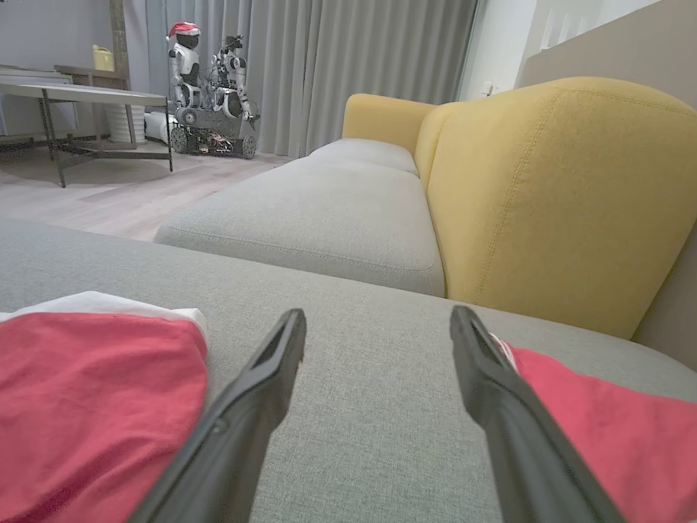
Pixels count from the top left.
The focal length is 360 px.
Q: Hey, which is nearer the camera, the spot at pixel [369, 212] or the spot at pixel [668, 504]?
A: the spot at pixel [668, 504]
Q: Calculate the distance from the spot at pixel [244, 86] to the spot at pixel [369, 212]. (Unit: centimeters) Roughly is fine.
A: 298 centimetres
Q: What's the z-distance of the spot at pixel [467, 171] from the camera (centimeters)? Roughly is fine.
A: 75 centimetres
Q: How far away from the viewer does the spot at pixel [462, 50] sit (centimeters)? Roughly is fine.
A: 331 centimetres
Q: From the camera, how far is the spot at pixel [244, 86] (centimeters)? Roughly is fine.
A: 328 centimetres
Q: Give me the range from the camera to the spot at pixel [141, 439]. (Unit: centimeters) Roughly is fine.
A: 18 centimetres
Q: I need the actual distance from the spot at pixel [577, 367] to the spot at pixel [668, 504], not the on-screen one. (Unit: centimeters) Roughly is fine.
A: 18 centimetres
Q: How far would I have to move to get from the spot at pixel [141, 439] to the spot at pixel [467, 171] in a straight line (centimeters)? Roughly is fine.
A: 72 centimetres
